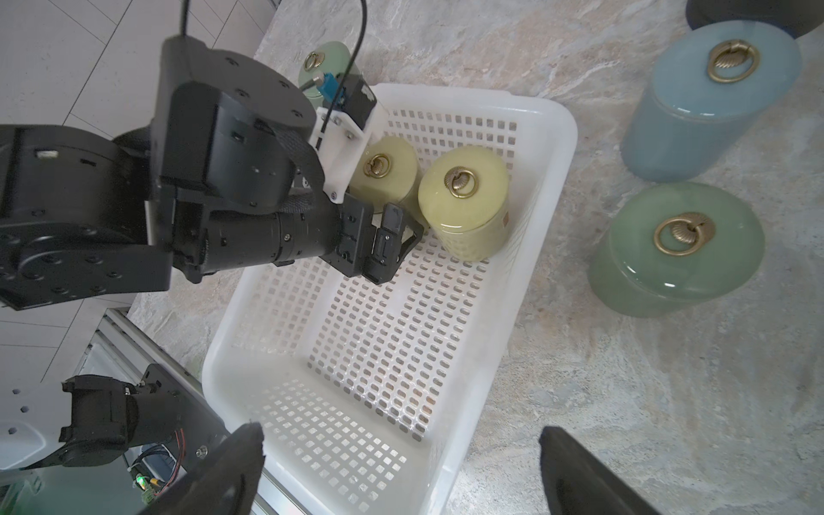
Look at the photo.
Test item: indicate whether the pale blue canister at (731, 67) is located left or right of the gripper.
right
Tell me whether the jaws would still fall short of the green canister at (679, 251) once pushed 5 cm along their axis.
yes
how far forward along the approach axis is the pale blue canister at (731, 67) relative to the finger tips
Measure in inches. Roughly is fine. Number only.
7
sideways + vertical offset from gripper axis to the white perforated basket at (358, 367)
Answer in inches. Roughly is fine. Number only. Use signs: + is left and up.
[2, -7]
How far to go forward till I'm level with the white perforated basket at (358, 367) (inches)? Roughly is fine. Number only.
8
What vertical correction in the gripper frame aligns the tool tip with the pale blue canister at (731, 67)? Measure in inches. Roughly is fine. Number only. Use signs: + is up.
5
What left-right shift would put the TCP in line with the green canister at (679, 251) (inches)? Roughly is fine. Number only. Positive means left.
-7
